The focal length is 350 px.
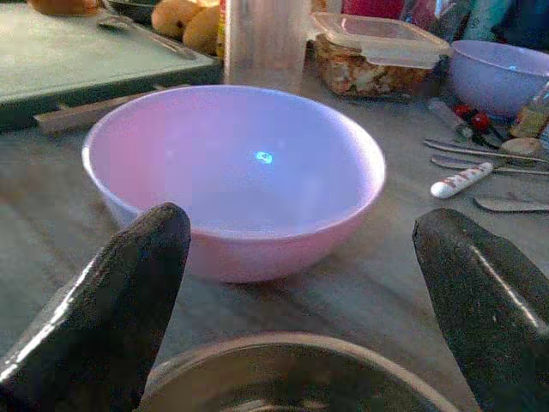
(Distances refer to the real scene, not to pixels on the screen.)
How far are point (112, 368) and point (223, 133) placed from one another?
17.3 cm

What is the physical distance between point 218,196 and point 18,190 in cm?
12.7

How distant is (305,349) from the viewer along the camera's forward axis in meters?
0.12

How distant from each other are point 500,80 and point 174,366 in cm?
40.4

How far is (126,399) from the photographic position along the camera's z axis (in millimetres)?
66

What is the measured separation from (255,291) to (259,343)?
51mm

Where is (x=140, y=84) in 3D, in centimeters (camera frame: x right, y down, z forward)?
(-13.0, -11.2, 33.8)

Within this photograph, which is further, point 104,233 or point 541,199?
point 541,199

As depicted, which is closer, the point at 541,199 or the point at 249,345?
the point at 249,345

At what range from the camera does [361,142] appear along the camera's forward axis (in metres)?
0.18

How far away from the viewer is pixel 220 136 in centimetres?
21.9

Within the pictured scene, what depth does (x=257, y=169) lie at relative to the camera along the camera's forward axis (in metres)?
0.22

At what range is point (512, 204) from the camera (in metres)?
0.25

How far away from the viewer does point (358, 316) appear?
0.542 feet

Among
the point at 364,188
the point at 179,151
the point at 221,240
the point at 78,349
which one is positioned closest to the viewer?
the point at 78,349

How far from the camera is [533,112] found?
1.069 feet

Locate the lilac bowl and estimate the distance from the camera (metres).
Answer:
[236, 172], 0.221 metres

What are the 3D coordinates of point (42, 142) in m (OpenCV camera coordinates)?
(-0.177, -0.044, 0.266)
